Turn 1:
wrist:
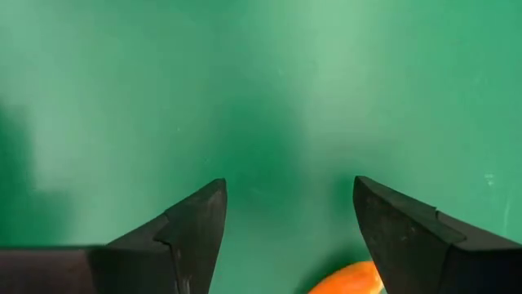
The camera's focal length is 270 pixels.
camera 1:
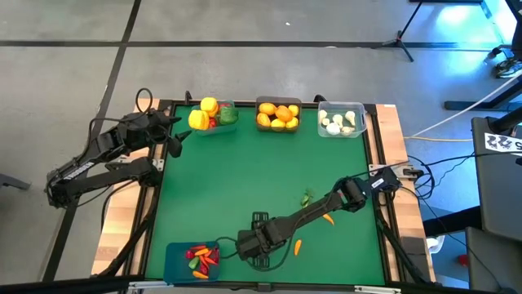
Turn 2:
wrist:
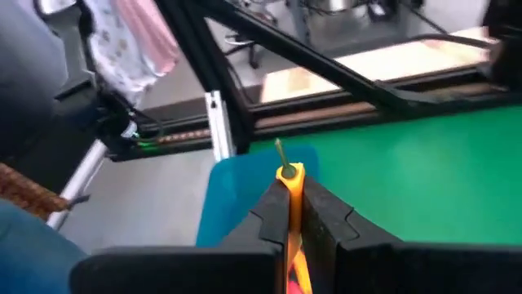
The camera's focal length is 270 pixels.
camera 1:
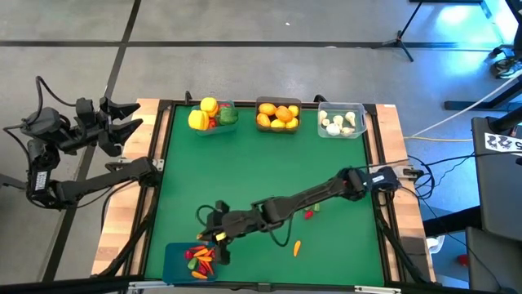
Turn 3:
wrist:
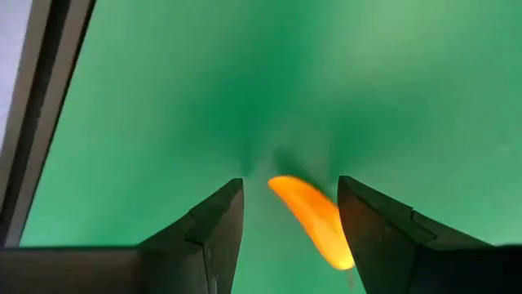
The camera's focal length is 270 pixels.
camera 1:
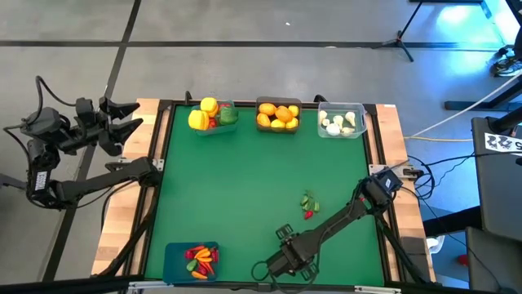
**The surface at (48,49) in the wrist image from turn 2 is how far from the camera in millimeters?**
1792

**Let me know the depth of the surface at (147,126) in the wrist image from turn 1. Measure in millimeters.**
120

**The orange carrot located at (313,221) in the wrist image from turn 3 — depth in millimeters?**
109

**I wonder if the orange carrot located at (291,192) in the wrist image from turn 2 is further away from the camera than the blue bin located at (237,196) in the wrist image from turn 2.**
no

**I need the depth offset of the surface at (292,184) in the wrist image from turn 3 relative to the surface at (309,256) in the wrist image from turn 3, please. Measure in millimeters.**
-26

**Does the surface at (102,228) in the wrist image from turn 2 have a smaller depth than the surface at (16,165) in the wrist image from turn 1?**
no

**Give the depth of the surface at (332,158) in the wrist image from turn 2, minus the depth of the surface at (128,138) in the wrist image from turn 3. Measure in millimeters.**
231

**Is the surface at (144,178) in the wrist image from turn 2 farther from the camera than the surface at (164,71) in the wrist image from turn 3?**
yes

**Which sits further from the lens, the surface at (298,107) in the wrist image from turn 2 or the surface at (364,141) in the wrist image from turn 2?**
surface at (298,107) in the wrist image from turn 2

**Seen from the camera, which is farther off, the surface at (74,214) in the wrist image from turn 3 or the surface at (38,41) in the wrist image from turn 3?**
surface at (74,214) in the wrist image from turn 3

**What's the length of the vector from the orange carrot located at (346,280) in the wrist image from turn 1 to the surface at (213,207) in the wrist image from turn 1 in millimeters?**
69

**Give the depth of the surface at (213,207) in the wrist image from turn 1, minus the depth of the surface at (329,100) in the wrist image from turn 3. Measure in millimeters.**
-22

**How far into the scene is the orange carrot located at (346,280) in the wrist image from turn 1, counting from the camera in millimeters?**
111

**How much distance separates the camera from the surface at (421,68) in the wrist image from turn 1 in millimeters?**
116

